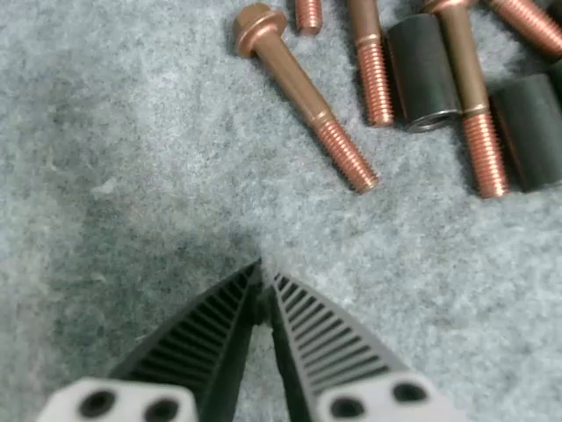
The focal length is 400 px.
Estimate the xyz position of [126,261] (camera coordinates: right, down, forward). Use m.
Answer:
(-0.054, 0.018, 0.140)

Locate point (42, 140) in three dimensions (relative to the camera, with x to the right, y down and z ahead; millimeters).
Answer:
(-88, -26, 148)

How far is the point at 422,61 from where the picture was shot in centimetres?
12.4

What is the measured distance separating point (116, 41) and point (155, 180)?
0.179 feet

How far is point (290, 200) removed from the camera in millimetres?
137

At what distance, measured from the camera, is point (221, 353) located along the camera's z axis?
91 millimetres

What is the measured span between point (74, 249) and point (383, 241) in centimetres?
10.9

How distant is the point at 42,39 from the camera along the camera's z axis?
0.152 meters

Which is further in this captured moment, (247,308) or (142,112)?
(142,112)

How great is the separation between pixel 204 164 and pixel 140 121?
0.029 meters

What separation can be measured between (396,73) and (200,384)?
10.8cm

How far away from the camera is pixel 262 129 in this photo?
0.140m

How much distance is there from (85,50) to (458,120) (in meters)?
0.137

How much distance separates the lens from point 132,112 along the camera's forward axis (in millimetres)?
145

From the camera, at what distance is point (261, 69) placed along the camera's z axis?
14.2 centimetres

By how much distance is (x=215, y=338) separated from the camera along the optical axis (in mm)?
96

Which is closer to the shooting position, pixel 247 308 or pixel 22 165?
pixel 247 308

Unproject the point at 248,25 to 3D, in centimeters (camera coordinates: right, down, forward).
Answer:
(-1.1, -6.1, 13.0)

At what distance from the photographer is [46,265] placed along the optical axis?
0.143 m

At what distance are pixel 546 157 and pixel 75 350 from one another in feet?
0.537
